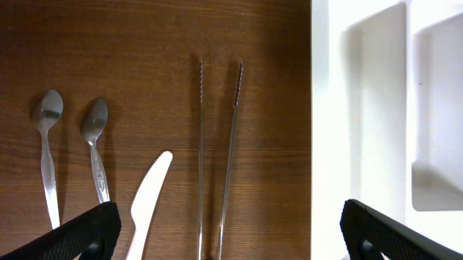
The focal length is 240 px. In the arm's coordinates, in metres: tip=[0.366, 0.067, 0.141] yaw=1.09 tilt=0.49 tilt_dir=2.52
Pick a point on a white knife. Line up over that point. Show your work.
White knife: pixel (145, 199)
Where the gripper would land: (220, 167)
Offset right in the picture ≈ -0.075 m
Offset up in the picture ≈ -0.033 m
Picture right, in the arm's axes = (cos(yaw), sin(yaw)) = (cos(1.09), sin(1.09)) = (0.462, 0.887)
Picture up, in the arm's axes = (-sin(yaw), cos(yaw)) = (-0.887, 0.462)
Move = offset right · picture right + offset up · picture up = -0.075 · (0.462, 0.887) + (-0.033) · (-0.887, 0.462) = (-0.005, -0.082) m
Goal = tip + move = (0.366, 0.067) + (-0.005, -0.082) = (0.361, -0.015) m
Length of the move = √((-0.005)² + (-0.082)²) = 0.082 m
Lined up to begin with (within 0.02 m)? 0.082 ≥ 0.02, so no
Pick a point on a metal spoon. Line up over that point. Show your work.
Metal spoon: pixel (94, 122)
Where the gripper would land: (220, 167)
Offset right in the picture ≈ -0.126 m
Offset up in the picture ≈ 0.046 m
Picture right, in the arm's axes = (cos(yaw), sin(yaw)) = (cos(1.09), sin(1.09)) = (0.462, 0.887)
Picture up, in the arm's axes = (-sin(yaw), cos(yaw)) = (-0.887, 0.462)
Move = offset right · picture right + offset up · picture up = -0.126 · (0.462, 0.887) + 0.046 · (-0.887, 0.462) = (-0.099, -0.091) m
Goal = tip + move = (0.366, 0.067) + (-0.099, -0.091) = (0.267, -0.024) m
Length of the move = √((-0.099)² + (-0.091)²) = 0.134 m
Lined up to begin with (within 0.02 m)? 0.134 ≥ 0.02, so no
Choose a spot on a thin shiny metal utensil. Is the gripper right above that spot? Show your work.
Thin shiny metal utensil: pixel (47, 110)
Where the gripper would land: (220, 167)
Offset right in the picture ≈ -0.171 m
Offset up in the picture ≈ 0.056 m
Picture right, in the arm's axes = (cos(yaw), sin(yaw)) = (cos(1.09), sin(1.09)) = (0.462, 0.887)
Picture up, in the arm's axes = (-sin(yaw), cos(yaw)) = (-0.887, 0.462)
Move = offset right · picture right + offset up · picture up = -0.171 · (0.462, 0.887) + 0.056 · (-0.887, 0.462) = (-0.129, -0.126) m
Goal = tip + move = (0.366, 0.067) + (-0.129, -0.126) = (0.237, -0.059) m
Length of the move = √((-0.129)² + (-0.126)²) = 0.180 m
Lined up (within 0.02 m)? 0.180 ≥ 0.02, so no
